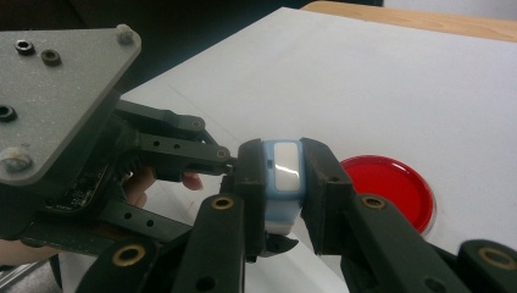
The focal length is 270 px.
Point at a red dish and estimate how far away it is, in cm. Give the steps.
Pixel: (389, 183)
Endpoints: (351, 158), (433, 212)
Size in pixels = √((433 - 351)² + (212 - 158)²) = 98 px
True size ≈ 6.8 cm
Distance from the camera = focal length × true size / size in pixels = 270 × 6.8 / 98 = 18.7 cm
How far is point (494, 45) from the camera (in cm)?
30.0
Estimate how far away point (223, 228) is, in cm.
6.0
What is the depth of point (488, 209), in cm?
18.0
